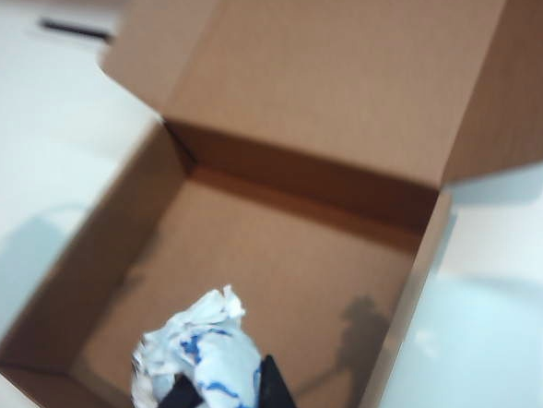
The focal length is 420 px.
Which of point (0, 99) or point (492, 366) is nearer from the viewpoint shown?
point (492, 366)

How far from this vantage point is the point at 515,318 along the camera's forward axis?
0.231m

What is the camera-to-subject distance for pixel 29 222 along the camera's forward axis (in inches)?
15.16

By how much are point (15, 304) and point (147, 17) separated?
0.251 meters

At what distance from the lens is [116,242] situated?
30.2 cm

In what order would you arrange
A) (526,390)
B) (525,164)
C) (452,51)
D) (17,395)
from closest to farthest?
(525,164), (526,390), (452,51), (17,395)

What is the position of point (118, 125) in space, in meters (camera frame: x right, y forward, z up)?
(-0.149, 0.412, 0.077)

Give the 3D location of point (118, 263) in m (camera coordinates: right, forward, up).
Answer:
(-0.112, 0.309, -0.044)

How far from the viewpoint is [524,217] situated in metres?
0.256

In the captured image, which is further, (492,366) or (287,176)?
(287,176)

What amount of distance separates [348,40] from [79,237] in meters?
0.217

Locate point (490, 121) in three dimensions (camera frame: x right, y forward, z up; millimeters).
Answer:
(108, 207, 41)

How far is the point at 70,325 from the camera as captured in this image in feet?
0.935

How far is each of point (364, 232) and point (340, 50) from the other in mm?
120

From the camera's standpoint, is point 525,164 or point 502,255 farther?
point 502,255

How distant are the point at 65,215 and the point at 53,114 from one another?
0.139 metres

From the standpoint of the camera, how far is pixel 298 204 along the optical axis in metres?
0.307

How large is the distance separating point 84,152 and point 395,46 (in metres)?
0.300

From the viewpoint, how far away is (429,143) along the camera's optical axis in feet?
0.754

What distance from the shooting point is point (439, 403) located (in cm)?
22.3

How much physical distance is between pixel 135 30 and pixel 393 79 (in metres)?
0.189

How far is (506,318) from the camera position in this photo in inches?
9.16

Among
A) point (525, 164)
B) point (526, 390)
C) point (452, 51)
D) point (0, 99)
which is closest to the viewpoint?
point (525, 164)
